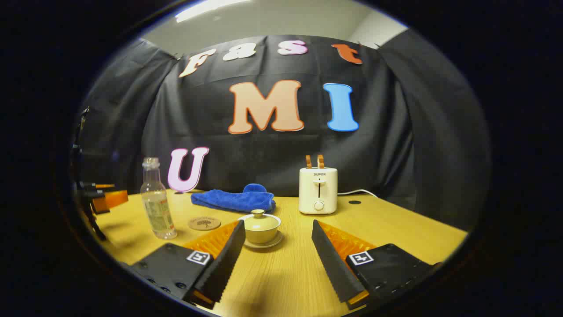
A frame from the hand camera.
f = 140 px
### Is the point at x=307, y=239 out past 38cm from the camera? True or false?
false

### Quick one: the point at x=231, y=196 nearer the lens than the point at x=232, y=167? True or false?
true

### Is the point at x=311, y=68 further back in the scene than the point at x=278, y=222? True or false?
true

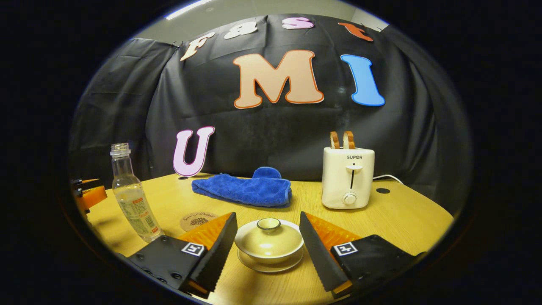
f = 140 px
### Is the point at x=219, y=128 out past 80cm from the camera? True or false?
false

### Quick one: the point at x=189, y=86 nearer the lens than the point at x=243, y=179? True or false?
false

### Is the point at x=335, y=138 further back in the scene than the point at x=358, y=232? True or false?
true

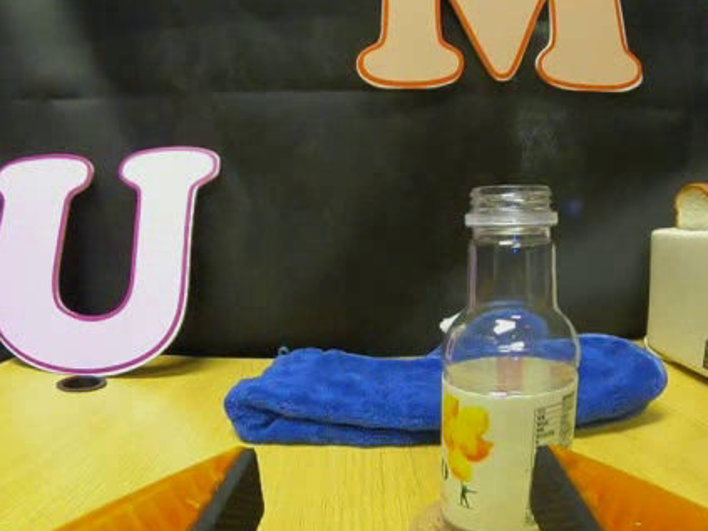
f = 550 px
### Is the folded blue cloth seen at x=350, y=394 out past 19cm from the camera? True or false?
true

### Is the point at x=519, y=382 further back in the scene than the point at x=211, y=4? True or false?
false

